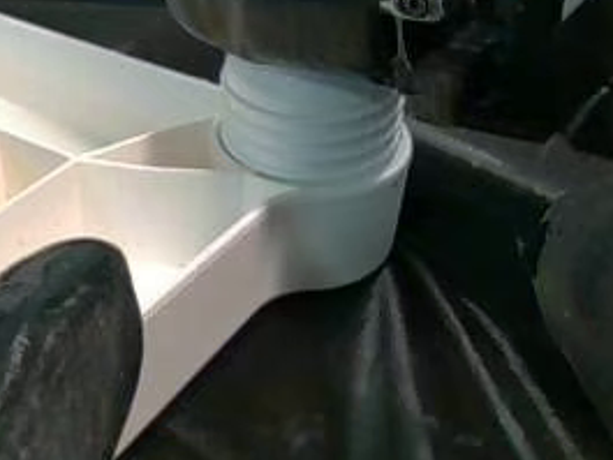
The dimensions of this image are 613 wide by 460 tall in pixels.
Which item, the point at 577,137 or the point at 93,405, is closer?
the point at 93,405

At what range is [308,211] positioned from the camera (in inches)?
9.15

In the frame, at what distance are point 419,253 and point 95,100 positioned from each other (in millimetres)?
108

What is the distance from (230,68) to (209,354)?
0.226 ft

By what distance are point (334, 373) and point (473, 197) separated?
72mm

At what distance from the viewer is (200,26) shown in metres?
0.217

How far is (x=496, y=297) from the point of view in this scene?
0.805 ft

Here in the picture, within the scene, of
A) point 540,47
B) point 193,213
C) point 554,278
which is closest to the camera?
point 554,278

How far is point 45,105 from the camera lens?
0.296 meters

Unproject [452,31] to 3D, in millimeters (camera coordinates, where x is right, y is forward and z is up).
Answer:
(29, 186, 40)

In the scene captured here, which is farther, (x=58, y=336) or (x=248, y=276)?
(x=248, y=276)

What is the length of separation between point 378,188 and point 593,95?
66 mm

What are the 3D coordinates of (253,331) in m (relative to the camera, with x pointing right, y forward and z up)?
(-0.013, 0.233, -0.025)

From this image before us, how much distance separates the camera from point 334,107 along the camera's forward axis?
0.718ft

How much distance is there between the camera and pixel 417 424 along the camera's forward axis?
0.215 m

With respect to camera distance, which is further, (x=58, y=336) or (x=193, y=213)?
(x=193, y=213)

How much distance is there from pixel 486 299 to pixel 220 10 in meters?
0.100

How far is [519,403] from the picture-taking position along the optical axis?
22.1 cm

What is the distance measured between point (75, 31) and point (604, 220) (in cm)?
29.1

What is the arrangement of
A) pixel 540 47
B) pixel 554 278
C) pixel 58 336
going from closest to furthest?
pixel 58 336 < pixel 554 278 < pixel 540 47

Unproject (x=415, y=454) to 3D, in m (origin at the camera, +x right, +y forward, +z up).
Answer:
(0.023, 0.209, -0.048)

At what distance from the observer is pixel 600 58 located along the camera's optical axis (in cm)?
18.1

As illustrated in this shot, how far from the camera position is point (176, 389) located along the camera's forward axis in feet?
0.706
